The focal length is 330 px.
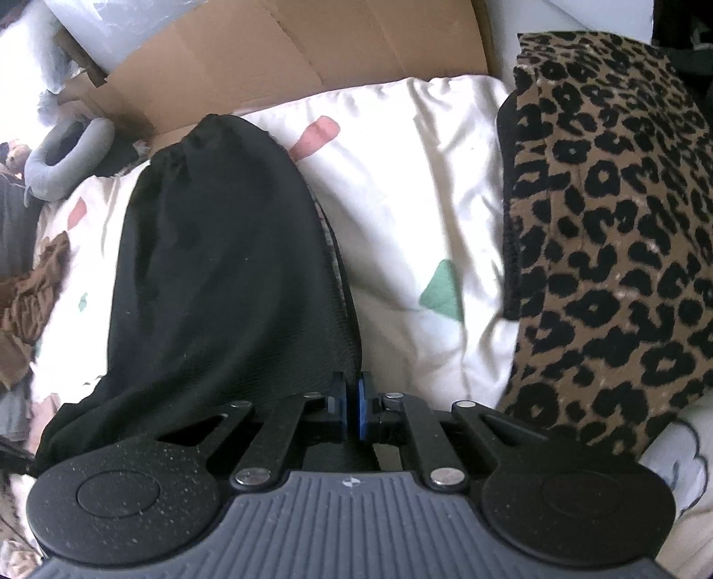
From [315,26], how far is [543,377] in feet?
1.371

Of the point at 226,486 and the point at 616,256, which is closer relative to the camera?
the point at 226,486

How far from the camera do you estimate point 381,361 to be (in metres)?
0.206

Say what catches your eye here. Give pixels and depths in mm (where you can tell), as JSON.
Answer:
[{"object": "black garment", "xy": [223, 276]}, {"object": "grey ring-shaped cushion", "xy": [67, 156]}, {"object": "leopard-print garment", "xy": [615, 250], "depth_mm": 128}]

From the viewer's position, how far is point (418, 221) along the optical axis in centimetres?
23.8

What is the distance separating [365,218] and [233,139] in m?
0.199

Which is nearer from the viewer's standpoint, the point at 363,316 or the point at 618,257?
the point at 618,257

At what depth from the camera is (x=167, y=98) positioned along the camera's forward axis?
0.499 metres

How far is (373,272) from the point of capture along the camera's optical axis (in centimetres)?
23.8

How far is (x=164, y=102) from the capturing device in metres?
0.513

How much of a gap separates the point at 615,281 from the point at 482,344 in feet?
0.289

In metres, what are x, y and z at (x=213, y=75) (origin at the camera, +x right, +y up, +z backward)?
(-0.234, 0.376, -0.418)

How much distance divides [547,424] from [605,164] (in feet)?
0.478

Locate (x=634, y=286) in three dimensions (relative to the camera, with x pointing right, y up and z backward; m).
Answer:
(0.143, 0.008, -0.124)

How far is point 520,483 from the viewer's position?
0.050m

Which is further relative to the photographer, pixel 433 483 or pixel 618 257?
pixel 618 257

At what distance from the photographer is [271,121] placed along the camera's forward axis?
1.296ft

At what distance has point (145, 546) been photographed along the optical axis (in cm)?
3.1
